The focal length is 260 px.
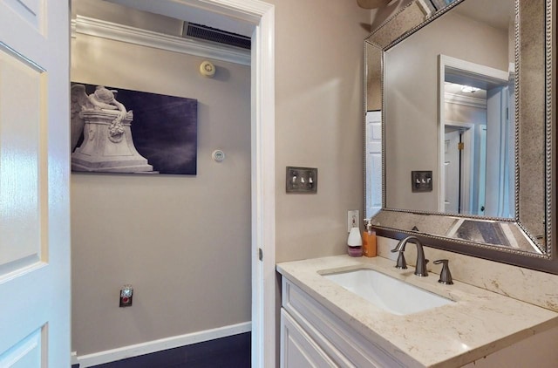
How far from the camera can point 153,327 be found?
6.52 ft

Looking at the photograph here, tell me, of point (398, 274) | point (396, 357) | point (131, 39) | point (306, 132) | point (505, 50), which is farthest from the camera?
point (131, 39)

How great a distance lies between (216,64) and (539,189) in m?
2.16

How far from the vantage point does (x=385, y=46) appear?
4.45 ft

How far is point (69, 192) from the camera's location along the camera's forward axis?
926 millimetres

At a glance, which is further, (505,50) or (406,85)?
(406,85)

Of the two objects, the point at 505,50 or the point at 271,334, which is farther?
the point at 271,334

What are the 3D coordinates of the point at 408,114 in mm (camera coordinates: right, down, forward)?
(635, -340, 1273)

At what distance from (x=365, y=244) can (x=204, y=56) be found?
6.19 feet

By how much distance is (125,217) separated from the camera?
6.26 ft

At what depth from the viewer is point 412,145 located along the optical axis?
1257 millimetres

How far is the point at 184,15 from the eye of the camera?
1217mm

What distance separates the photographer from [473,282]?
97cm

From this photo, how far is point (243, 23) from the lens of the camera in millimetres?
1281

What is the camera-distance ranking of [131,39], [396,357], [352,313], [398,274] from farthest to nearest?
1. [131,39]
2. [398,274]
3. [352,313]
4. [396,357]

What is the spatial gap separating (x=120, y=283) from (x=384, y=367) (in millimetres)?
1904

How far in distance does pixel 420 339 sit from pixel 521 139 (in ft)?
2.36

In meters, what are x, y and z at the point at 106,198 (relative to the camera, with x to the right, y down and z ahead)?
(-1.23, 0.10, 1.86)

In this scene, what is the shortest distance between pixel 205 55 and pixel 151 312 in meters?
2.07

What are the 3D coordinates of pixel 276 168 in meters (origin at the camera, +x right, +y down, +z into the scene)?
(-0.01, -0.07, 1.28)

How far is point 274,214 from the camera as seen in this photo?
1267 millimetres

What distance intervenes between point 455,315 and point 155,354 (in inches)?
82.2

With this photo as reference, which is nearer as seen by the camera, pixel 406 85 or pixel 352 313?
pixel 352 313
